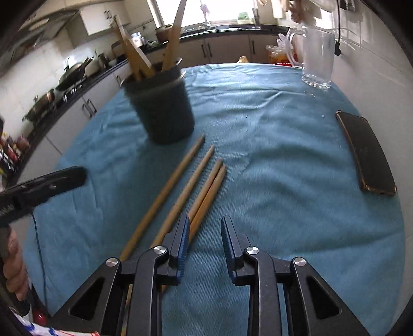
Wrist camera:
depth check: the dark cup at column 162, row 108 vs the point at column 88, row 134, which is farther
point at column 88, row 134

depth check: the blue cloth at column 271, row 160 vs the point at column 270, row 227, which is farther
blue cloth at column 271, row 160

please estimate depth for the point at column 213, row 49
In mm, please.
1004

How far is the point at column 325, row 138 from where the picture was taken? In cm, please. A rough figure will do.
17

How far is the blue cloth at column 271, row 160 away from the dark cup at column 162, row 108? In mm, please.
138

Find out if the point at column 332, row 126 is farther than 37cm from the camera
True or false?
false

